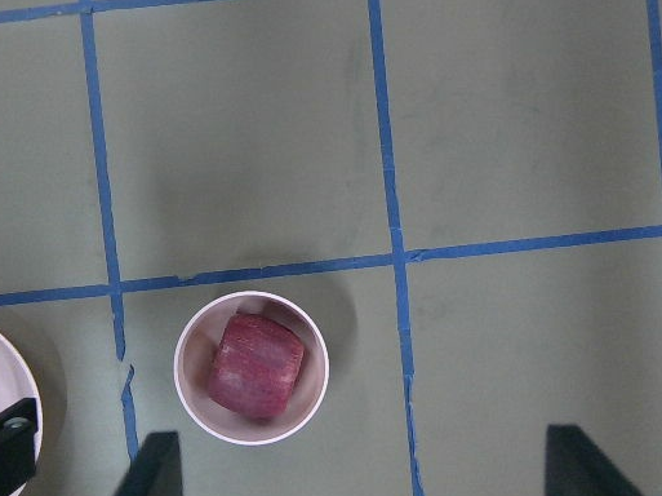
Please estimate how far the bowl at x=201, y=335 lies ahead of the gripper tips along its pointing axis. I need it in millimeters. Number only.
329
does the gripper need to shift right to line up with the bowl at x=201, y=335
no
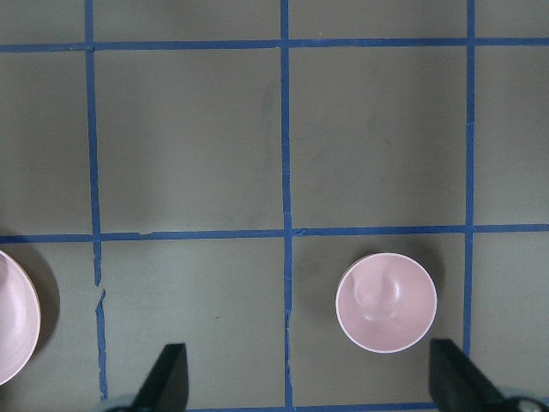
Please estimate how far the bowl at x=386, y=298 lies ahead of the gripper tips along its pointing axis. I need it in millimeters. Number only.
350
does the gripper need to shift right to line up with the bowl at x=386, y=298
yes
